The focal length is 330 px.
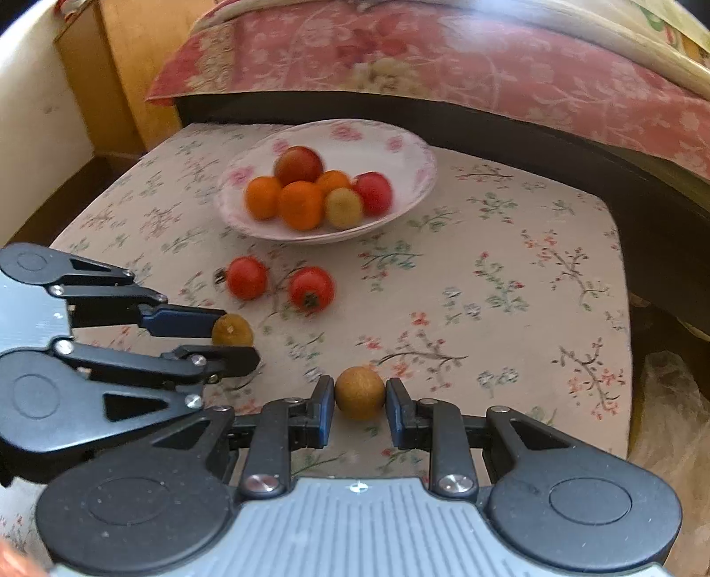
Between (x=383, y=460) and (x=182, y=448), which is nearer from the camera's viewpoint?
(x=182, y=448)

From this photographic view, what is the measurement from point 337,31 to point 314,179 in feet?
0.644

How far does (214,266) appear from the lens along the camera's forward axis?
0.237 m

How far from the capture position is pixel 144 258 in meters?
0.250

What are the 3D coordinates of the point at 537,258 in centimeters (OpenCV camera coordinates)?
(13.2, -3.7, 21.6)

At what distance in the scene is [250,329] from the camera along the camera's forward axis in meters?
0.186

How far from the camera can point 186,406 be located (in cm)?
11.5

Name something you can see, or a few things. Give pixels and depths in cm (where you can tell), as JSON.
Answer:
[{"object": "plastic bag", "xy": [666, 421]}, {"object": "wooden cabinet", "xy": [119, 75], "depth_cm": 48.2}, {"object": "floral-cloth table", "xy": [510, 275], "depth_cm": 20.9}]

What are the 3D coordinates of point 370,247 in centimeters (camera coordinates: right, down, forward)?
(0.9, -4.4, 23.5)

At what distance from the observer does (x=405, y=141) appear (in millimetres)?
269

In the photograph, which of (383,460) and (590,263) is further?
(590,263)

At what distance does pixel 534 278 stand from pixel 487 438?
0.158 m

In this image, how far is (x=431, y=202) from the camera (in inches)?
10.24

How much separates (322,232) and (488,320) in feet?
0.420

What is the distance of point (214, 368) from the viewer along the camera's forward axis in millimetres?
146

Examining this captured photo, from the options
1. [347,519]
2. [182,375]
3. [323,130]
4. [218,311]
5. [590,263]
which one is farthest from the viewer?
[323,130]

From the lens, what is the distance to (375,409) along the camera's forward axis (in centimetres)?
13.8

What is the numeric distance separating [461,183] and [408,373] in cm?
18.6
